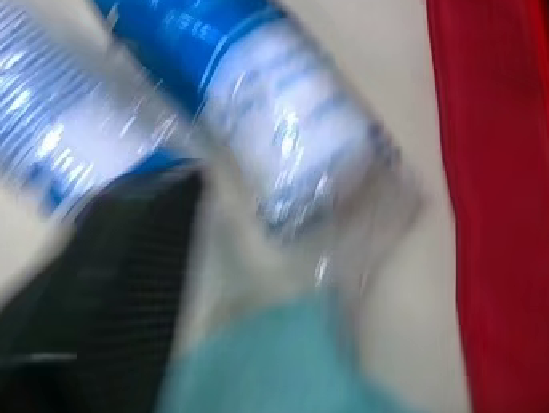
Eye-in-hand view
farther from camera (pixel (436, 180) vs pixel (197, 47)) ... pixel (436, 180)
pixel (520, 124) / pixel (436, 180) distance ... 0.032 metres
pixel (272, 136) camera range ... 0.156 metres
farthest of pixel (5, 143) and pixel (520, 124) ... pixel (520, 124)
